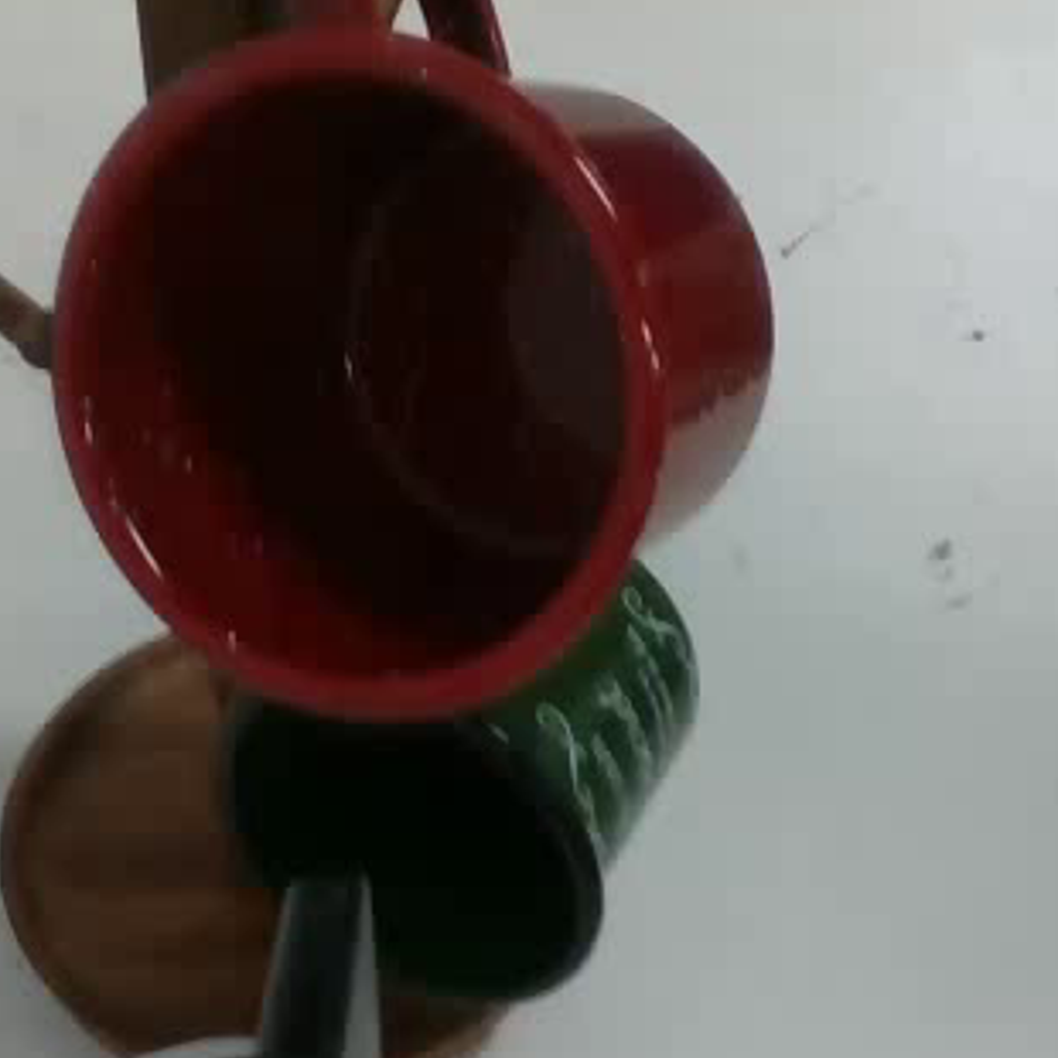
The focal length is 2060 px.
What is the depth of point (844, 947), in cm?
52.7
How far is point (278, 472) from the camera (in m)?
0.360
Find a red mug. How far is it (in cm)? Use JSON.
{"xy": [418, 319], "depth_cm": 38.6}
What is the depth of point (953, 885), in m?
0.541
